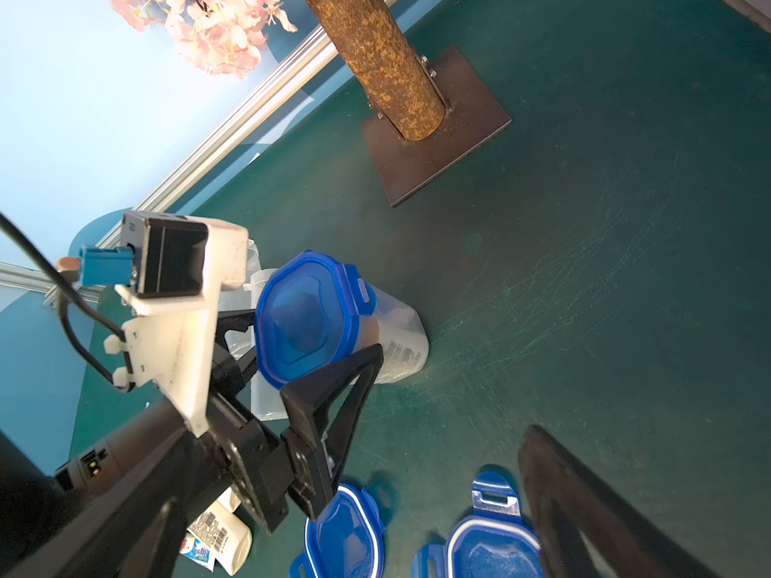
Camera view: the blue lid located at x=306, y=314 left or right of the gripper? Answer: Left
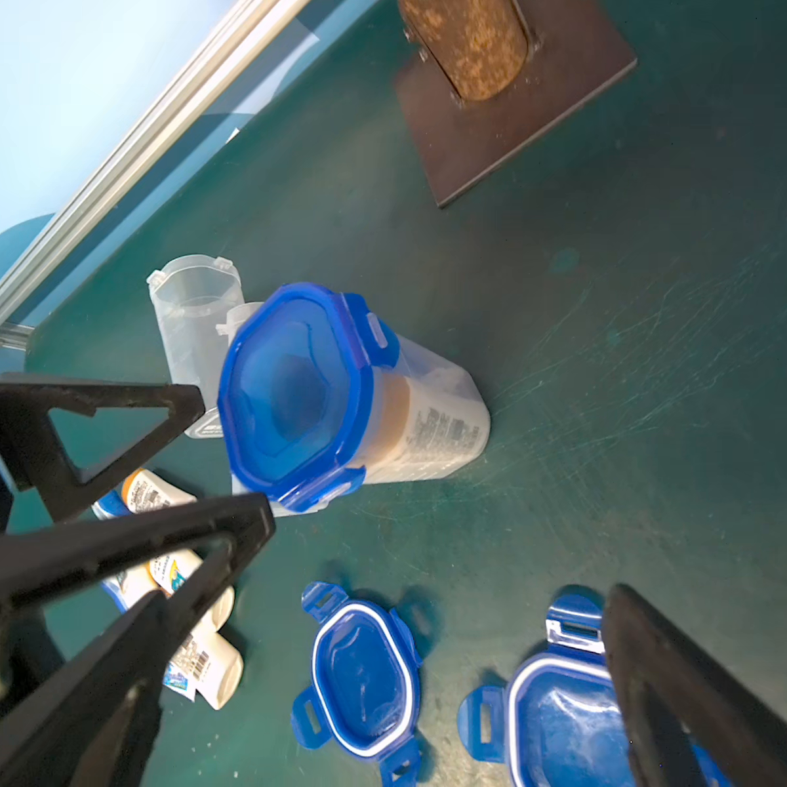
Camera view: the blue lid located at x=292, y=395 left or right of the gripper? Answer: Left
